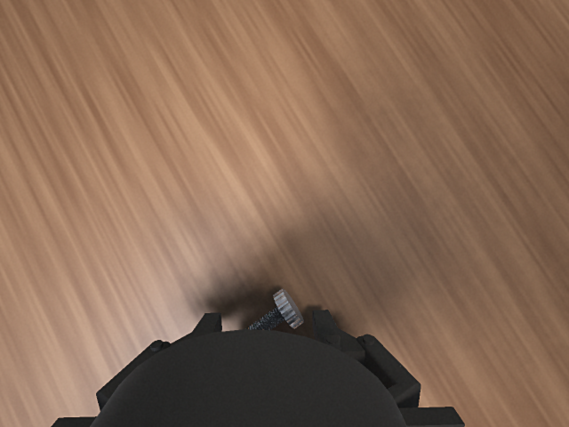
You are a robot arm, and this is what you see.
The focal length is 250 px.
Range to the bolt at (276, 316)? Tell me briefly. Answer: Roughly 4.8 in.
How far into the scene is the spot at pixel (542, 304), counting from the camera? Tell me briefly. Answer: About 5.2 in.
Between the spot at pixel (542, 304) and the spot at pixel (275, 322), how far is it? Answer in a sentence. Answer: My estimate is 5.6 in.
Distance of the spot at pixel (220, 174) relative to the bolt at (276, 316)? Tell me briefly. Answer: Estimated: 3.2 in.
